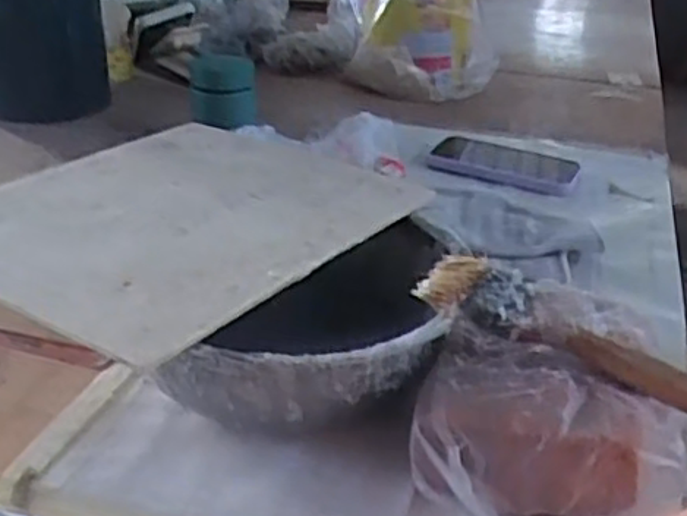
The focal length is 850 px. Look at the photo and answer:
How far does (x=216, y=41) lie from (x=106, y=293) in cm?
83.2

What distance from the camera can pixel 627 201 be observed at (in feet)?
2.674

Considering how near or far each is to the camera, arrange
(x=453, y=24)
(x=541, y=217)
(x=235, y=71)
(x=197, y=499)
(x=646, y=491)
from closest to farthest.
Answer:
(x=646, y=491) → (x=197, y=499) → (x=541, y=217) → (x=235, y=71) → (x=453, y=24)

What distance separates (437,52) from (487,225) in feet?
1.528

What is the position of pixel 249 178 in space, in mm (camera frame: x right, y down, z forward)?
(-67, -58, 620)

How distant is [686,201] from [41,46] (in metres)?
2.034

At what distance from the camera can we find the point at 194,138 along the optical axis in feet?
2.310

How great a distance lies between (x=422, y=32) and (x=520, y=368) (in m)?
0.718

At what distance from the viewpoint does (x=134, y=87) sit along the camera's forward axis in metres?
1.121

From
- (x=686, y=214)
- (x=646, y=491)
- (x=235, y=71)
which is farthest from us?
(x=686, y=214)

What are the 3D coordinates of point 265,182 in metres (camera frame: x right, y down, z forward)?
(-0.055, -0.054, 0.614)

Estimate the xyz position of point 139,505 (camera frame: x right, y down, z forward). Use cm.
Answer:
(-10.3, 12.6, 44.3)

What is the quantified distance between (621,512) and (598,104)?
79.7 centimetres

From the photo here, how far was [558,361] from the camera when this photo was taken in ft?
1.490

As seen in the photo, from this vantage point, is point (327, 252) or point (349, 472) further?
point (327, 252)

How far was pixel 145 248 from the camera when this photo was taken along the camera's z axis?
51.7cm

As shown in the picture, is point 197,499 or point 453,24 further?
point 453,24

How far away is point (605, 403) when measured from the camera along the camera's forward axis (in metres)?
0.424

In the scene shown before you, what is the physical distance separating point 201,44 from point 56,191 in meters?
0.656

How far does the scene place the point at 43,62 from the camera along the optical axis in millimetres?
1009

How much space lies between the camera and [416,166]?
906 millimetres

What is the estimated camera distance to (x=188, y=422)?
495mm

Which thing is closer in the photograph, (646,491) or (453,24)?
(646,491)
